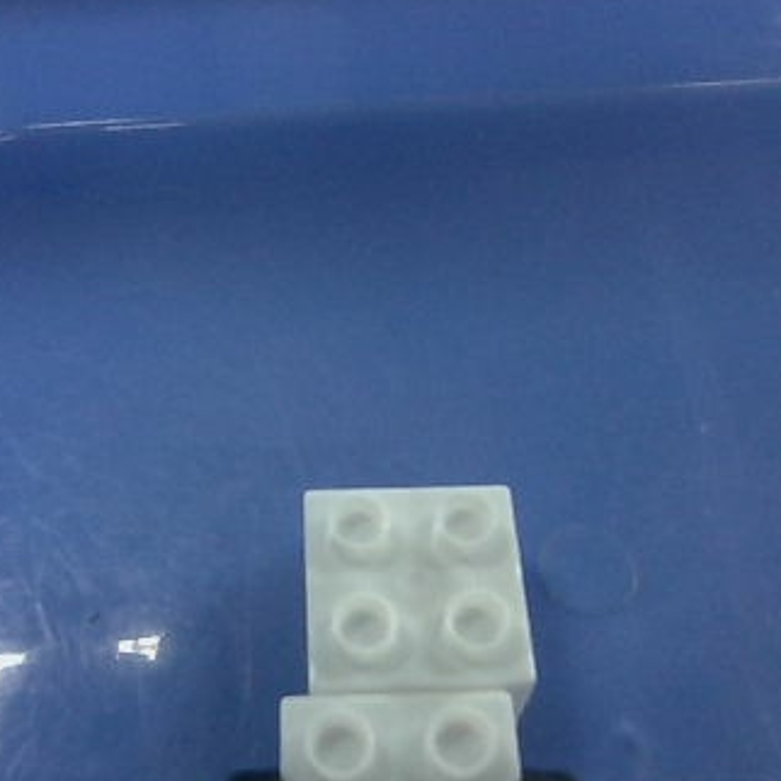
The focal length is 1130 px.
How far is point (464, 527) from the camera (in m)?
0.17
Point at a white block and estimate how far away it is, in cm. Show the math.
Location: (418, 607)
Opposite edges: (308, 604), (522, 598)
Span in pixels = sqrt((522 - 308)^2 + (604 - 598)^2) = 214 px
Physical span: about 3.1 cm
Distance from the camera = focal length * physical span / span in pixels = 1130 * 3.1 / 214 = 16.4 cm
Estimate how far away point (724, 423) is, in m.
0.21
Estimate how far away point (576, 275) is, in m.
0.22
